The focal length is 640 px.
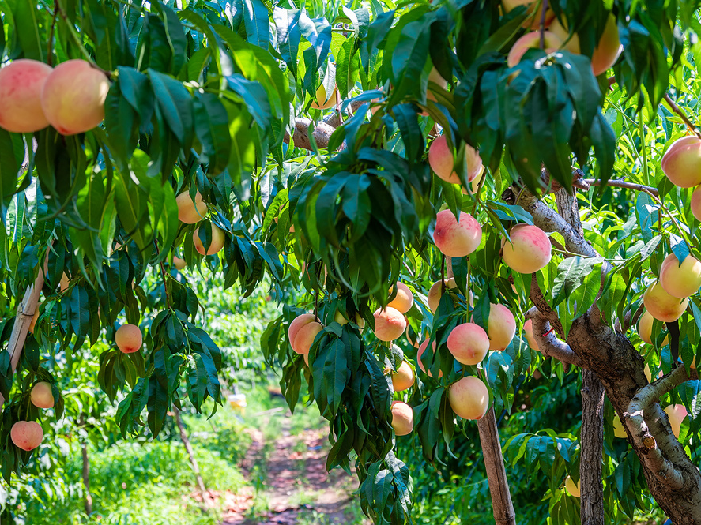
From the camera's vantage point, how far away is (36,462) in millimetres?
3292

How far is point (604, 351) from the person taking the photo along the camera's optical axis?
4.49ft

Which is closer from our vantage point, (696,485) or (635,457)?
(696,485)

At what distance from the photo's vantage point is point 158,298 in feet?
7.89

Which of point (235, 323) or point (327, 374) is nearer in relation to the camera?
point (327, 374)

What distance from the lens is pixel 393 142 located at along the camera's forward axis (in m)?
1.25

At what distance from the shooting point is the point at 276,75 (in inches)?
26.6

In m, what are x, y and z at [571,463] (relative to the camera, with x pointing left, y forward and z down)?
(-0.66, 1.91, 0.61)

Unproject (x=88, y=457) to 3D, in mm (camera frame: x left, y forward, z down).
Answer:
(2048, 4988, 1528)

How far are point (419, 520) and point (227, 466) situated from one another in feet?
9.57

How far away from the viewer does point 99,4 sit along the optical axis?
0.60 metres

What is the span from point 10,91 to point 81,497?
14.6ft

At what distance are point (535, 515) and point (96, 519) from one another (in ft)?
9.53

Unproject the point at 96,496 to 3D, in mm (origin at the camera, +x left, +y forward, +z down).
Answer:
(1833, 4589, 1690)

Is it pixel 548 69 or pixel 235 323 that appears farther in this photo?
pixel 235 323

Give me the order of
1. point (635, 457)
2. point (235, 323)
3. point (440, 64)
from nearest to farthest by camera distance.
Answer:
point (440, 64)
point (635, 457)
point (235, 323)

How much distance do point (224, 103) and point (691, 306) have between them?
2.80ft

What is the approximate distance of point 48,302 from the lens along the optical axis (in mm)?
1535

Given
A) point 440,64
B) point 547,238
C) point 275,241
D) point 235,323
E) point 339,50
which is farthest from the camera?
point 235,323

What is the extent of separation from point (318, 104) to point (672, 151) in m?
0.66

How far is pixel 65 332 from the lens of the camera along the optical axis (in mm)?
1469

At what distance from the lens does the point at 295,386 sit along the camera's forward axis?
55.8 inches

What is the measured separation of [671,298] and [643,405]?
338 millimetres
